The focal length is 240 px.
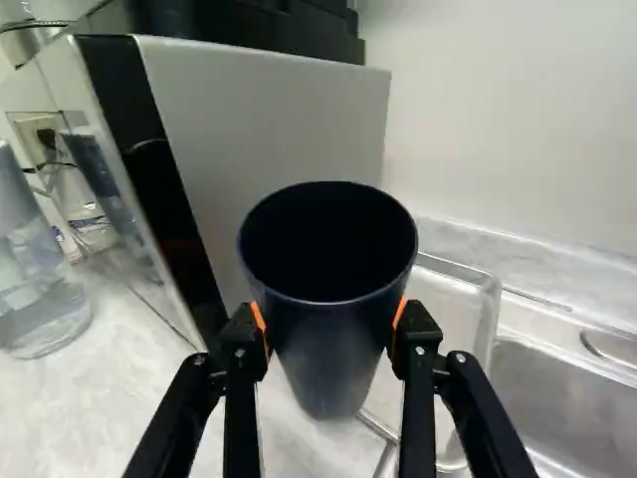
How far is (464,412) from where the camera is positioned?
0.348 ft

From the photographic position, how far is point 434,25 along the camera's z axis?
1.135 feet

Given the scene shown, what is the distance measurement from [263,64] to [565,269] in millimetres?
498

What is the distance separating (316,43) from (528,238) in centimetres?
42.2

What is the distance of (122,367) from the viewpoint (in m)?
0.296

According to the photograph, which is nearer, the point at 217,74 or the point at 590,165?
the point at 217,74

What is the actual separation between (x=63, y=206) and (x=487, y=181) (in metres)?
0.875

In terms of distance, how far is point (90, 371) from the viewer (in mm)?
290

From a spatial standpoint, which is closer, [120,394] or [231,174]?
[231,174]

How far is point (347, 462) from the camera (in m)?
0.218

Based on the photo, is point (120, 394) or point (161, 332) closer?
point (120, 394)

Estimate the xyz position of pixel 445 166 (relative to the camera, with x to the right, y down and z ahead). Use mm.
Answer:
(210, -147, 424)

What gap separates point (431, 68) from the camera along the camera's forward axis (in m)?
0.372

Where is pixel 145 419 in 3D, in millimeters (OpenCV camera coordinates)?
(-196, 183, 247)

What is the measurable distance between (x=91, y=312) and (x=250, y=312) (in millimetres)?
403

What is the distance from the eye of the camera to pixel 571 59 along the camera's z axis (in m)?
0.285

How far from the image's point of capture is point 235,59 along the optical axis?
161mm

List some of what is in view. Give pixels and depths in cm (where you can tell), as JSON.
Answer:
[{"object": "tray", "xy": [468, 285], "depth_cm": 42.0}, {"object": "dark cup", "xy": [334, 345]}]
